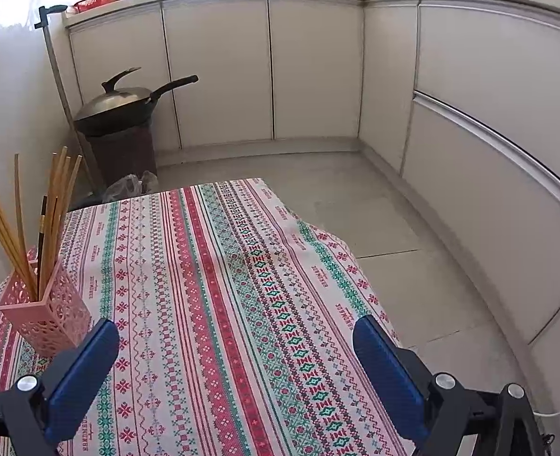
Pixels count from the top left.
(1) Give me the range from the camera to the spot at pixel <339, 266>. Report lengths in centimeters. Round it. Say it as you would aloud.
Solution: forty centimetres
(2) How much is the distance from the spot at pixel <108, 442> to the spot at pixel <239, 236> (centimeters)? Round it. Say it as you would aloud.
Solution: thirty-three centimetres
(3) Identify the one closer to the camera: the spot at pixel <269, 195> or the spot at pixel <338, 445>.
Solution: the spot at pixel <338, 445>
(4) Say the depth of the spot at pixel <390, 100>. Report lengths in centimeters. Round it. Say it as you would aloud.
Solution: ninety-seven centimetres
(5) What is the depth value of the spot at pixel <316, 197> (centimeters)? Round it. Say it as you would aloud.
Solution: one hundred four centimetres
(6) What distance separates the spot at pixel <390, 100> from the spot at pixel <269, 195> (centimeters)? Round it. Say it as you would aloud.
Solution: seventy-five centimetres
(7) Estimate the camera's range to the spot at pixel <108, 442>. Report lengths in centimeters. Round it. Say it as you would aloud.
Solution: nineteen centimetres
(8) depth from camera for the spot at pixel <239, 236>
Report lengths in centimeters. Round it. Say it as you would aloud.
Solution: forty-four centimetres
